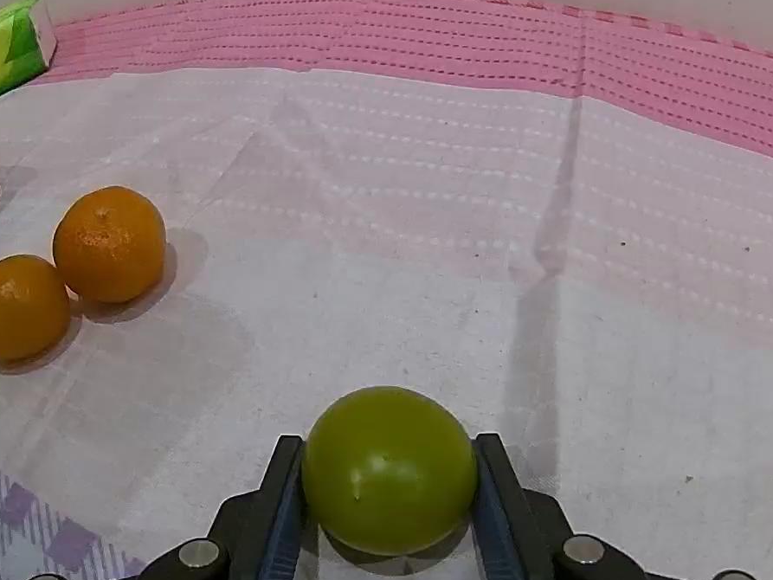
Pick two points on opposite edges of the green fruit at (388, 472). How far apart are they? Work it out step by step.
Actual size: about 3.4 cm
Endpoints: (366, 554), (412, 390)
Apparent size = sqrt((412 - 366)^2 + (554 - 390)^2) = 170 px
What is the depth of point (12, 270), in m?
0.143
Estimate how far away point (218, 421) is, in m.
0.139
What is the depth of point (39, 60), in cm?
33.5
